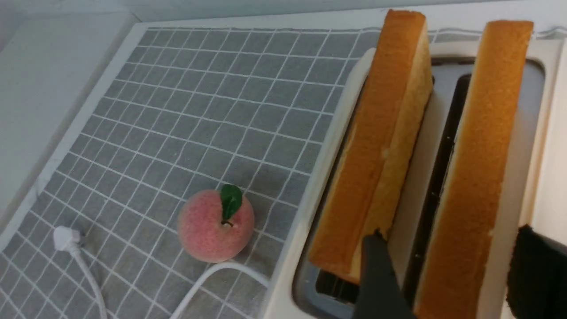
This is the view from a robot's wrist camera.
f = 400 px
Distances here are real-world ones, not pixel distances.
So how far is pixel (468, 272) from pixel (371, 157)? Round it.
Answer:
5 cm.
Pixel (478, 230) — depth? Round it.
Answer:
14 cm.
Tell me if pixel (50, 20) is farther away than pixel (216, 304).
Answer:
Yes.
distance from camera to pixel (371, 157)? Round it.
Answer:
16 cm.
